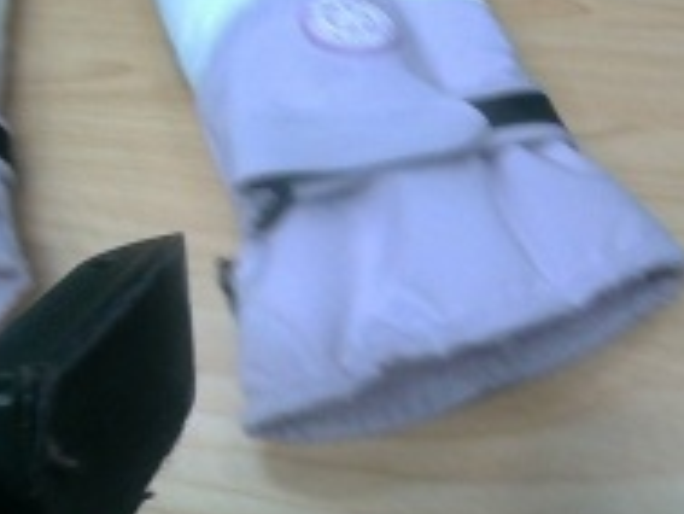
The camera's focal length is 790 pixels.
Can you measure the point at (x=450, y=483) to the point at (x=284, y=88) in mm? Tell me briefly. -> The real-world distance between the point at (x=450, y=483) and the point at (x=284, y=88) is approximately 116 millimeters.
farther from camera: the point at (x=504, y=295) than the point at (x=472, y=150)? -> Nope
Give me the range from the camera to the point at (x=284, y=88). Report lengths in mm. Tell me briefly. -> Seen from the camera, the point at (x=284, y=88) lies at a depth of 223 millimeters.
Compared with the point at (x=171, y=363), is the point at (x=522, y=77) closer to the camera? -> Nope
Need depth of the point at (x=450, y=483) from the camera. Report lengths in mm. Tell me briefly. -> From the viewpoint of this photo, the point at (x=450, y=483) is 190 millimeters away.
